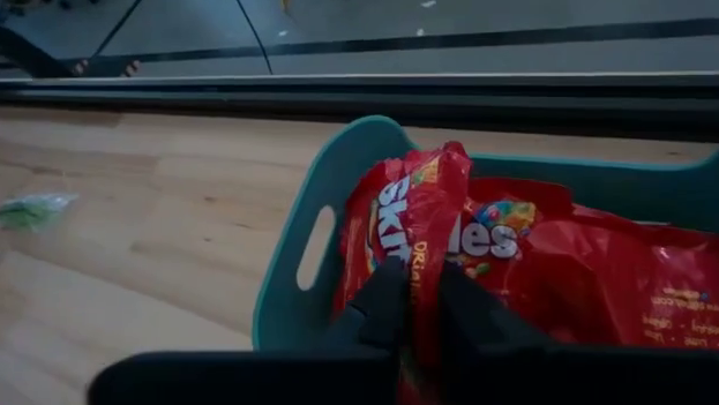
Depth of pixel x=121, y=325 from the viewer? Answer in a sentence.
In camera coordinates, pixel x=121, y=325 has a depth of 0.216 meters.
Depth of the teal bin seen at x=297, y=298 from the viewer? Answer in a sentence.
In camera coordinates, the teal bin seen at x=297, y=298 has a depth of 0.137 meters.
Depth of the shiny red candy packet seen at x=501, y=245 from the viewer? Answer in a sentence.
In camera coordinates, the shiny red candy packet seen at x=501, y=245 has a depth of 0.109 meters.
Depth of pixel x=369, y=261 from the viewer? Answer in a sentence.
In camera coordinates, pixel x=369, y=261 has a depth of 0.110 meters.
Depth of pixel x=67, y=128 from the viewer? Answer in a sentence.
In camera coordinates, pixel x=67, y=128 has a depth of 0.353 meters.
